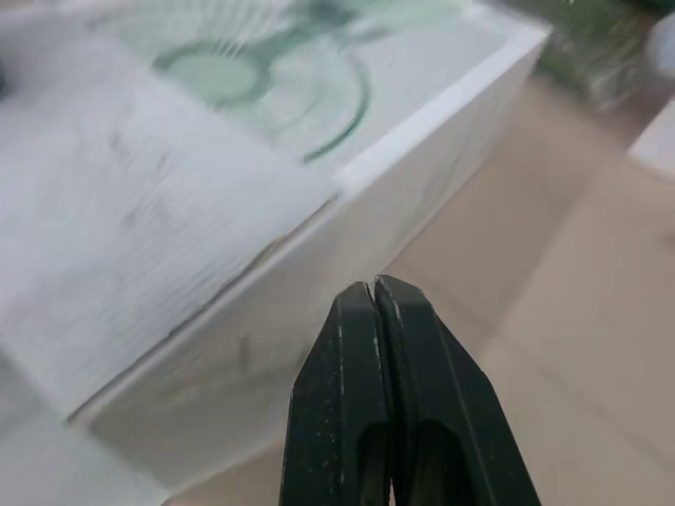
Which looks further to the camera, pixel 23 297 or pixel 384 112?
pixel 384 112

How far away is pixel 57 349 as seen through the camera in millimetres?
77

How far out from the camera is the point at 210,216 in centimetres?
9.7

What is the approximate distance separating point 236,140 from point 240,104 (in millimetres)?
20

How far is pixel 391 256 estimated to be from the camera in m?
0.197

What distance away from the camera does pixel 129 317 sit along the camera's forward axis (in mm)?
81

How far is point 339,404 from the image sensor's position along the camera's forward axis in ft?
0.198

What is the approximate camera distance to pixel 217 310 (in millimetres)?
84

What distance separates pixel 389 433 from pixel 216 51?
5.49 inches

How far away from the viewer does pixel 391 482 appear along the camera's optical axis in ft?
0.210

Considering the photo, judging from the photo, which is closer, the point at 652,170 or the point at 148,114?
the point at 148,114

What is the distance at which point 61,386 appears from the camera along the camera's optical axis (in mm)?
74

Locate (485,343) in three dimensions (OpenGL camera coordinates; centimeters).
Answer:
(6.8, -4.0, -19.3)

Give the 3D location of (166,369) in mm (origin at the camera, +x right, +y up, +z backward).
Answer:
(-34, -22, -81)

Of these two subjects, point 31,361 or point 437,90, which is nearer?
point 31,361

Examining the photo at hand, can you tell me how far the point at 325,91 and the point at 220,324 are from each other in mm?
93

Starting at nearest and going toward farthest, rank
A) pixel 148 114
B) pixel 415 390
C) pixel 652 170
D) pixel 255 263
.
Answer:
pixel 415 390 → pixel 255 263 → pixel 148 114 → pixel 652 170

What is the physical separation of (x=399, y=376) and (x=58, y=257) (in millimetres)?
75

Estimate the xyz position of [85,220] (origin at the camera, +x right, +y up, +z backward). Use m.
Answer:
(-0.058, 0.008, -0.094)

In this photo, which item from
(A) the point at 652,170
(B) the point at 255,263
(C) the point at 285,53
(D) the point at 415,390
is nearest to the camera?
(D) the point at 415,390

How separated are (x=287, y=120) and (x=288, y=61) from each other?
3.9cm

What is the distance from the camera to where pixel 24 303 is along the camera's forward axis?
81mm
